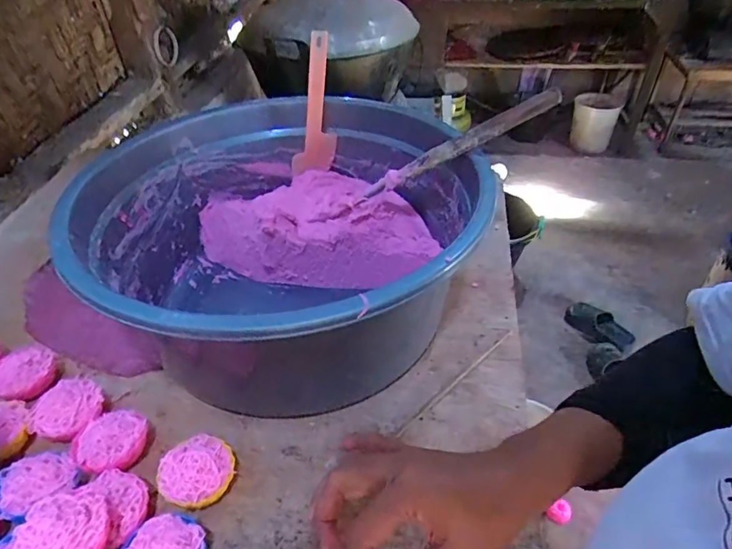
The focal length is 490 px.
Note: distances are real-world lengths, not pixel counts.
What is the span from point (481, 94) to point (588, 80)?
446mm

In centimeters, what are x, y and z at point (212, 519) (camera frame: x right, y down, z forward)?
(-12.6, 20.2, 40.3)

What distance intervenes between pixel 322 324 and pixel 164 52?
105.6cm

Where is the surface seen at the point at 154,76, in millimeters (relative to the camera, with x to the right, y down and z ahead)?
(-487, -456, 1124)

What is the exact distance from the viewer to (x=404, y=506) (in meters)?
0.274

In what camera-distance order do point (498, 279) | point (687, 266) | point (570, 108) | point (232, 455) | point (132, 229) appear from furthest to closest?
point (570, 108) → point (687, 266) → point (498, 279) → point (132, 229) → point (232, 455)

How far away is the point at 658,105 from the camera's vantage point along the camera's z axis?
2071 mm

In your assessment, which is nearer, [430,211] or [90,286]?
[90,286]

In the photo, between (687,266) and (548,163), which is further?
(548,163)

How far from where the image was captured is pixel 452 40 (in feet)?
7.396

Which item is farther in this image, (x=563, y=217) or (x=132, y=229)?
(x=563, y=217)

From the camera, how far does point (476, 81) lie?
212.3 cm

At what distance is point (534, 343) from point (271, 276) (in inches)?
45.94

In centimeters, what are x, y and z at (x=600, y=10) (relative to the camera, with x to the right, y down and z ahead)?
(81.1, -91.2, 168.9)

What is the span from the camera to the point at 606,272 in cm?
175.9

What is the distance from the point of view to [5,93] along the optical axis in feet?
2.741

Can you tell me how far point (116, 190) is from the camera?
519 mm

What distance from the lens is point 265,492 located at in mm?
422

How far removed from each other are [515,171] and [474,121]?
33.9 centimetres

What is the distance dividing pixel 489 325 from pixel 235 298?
0.308 metres

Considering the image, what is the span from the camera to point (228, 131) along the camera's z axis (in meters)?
0.612

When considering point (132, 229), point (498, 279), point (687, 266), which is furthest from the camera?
point (687, 266)

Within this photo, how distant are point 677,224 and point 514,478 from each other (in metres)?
2.069
